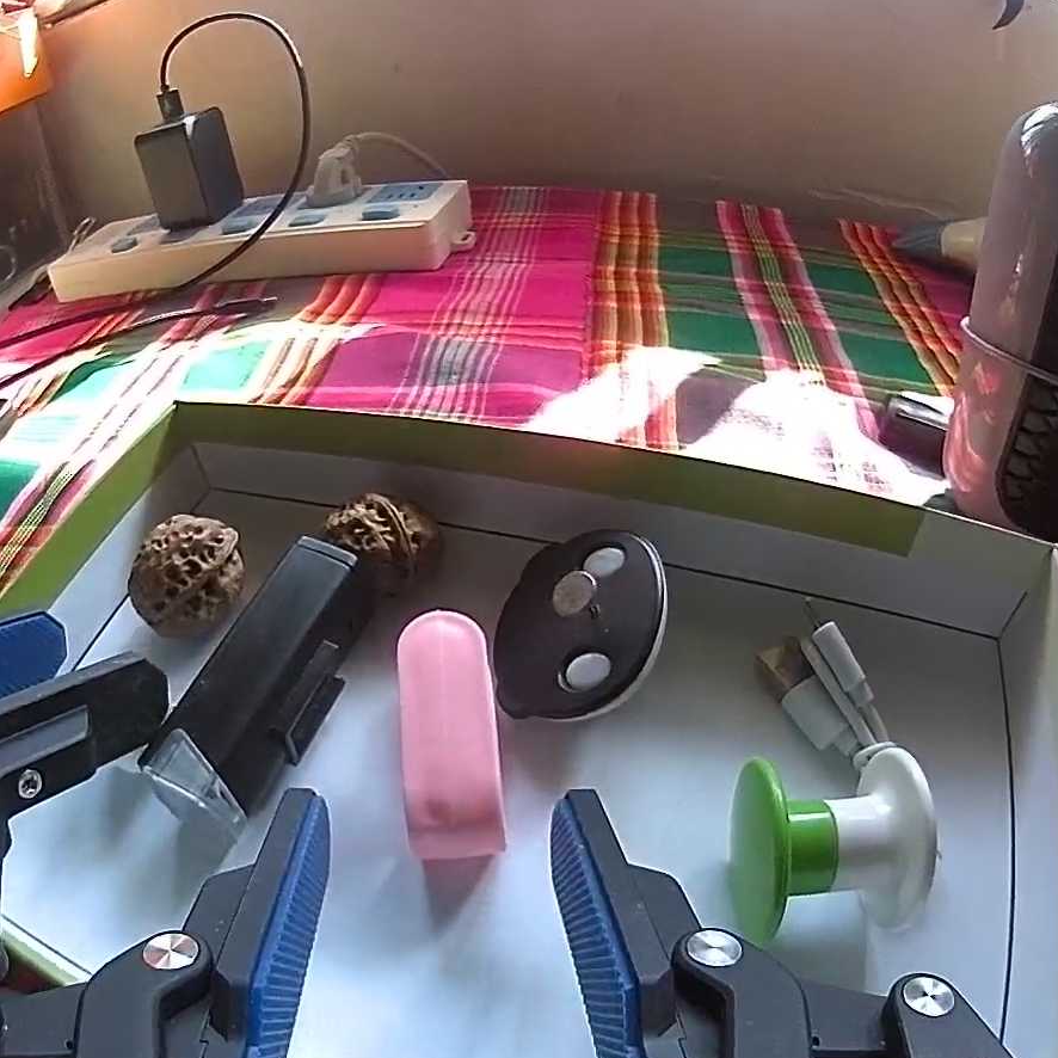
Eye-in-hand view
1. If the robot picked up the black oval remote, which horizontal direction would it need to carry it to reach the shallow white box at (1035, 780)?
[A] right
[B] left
A
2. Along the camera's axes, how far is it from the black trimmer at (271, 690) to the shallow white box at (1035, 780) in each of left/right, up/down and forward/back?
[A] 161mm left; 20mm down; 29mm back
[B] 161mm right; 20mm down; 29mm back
B
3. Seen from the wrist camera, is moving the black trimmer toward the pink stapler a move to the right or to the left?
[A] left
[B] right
B
